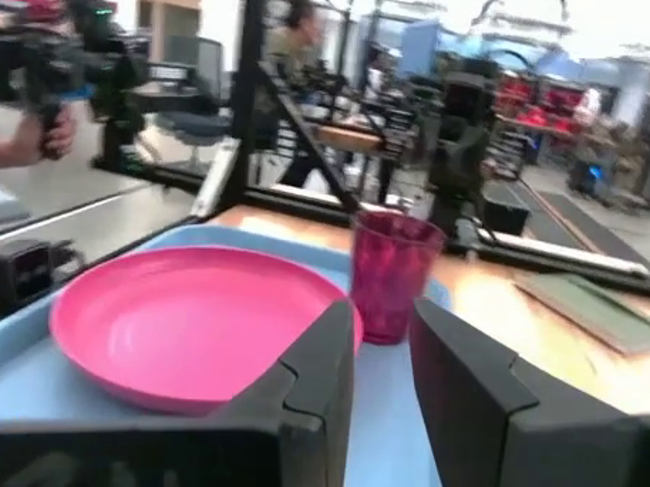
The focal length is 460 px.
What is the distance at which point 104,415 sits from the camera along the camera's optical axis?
310 mm

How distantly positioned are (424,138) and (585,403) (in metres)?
0.560

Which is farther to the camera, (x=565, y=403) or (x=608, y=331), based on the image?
(x=608, y=331)

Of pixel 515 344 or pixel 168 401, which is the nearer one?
pixel 168 401

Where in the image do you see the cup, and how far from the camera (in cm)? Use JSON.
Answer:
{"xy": [393, 274], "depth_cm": 42.7}

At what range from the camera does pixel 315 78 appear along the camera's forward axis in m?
2.674

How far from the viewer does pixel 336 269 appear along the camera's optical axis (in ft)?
1.997

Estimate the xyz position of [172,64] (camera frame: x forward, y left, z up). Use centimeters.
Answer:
(90.2, 29.2, 34.5)

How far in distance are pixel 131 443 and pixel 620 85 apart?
601.1 cm

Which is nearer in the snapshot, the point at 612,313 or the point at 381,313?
the point at 381,313

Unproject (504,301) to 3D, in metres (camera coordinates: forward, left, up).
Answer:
(0.605, -0.239, -0.078)

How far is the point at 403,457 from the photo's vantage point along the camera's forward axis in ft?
1.044

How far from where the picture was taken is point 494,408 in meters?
0.065

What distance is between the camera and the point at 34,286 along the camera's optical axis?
41.4cm

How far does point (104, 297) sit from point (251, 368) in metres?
0.145

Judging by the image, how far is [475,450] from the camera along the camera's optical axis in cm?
7.3

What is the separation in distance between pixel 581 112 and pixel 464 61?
5.293 meters

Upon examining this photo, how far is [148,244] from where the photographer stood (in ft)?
1.775
